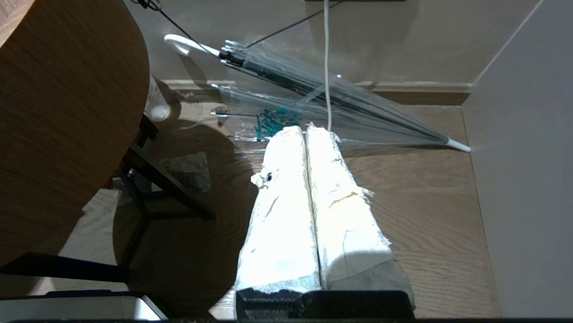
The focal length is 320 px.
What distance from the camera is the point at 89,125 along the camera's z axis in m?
0.266

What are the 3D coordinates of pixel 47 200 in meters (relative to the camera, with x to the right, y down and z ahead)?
(-0.201, 0.033, 0.260)

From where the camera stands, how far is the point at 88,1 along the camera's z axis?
24.6 centimetres

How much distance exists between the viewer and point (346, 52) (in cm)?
68.2

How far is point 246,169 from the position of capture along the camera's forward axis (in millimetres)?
774

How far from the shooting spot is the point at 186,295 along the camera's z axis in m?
0.667

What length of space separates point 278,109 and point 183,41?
24.3cm

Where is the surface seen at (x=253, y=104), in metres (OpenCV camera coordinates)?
(-0.076, -0.129, 0.730)

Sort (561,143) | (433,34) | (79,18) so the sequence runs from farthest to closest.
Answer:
(433,34) > (561,143) > (79,18)

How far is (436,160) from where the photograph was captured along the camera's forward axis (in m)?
0.770

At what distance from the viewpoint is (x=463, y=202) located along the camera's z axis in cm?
73.2

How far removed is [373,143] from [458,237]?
27.1 cm

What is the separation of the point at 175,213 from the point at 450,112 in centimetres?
71.5

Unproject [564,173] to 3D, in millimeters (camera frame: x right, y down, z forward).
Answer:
(413, 18, 485)

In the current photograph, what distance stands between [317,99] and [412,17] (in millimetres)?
233

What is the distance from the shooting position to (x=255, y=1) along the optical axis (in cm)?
56.5

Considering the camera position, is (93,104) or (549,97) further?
(549,97)

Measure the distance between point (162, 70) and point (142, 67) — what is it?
464 millimetres

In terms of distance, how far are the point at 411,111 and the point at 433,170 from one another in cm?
16.6

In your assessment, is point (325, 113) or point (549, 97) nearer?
point (549, 97)

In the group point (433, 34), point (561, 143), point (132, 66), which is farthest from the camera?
point (433, 34)

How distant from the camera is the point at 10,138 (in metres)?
0.208

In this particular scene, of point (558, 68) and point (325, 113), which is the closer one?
point (558, 68)
